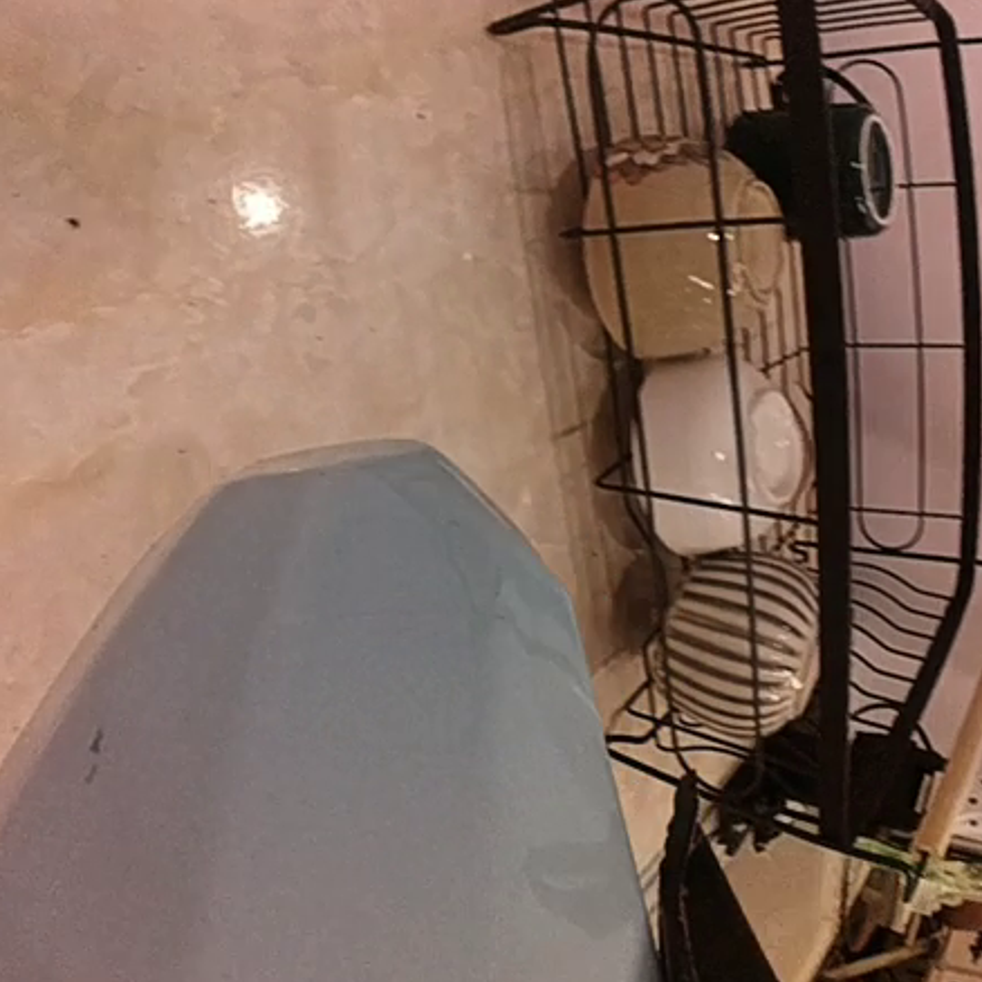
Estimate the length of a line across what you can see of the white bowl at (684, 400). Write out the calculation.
Real size ≈ 9.4 cm
Edges: (704, 356), (732, 545)
Size in pixels = √((732 − 704)² + (545 − 356)²) = 191 px
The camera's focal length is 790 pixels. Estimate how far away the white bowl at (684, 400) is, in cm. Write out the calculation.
Depth = focal length × real size ÷ size in pixels = 790 × 9.4 ÷ 191 = 38.9 cm
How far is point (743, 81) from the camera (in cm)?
51.8
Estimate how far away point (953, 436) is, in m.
0.60
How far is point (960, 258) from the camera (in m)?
0.51
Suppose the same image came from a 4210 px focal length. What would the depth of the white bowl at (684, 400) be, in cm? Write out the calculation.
Depth = focal length × real size ÷ size in pixels = 4210 × 9.4 ÷ 191 = 207.2 cm
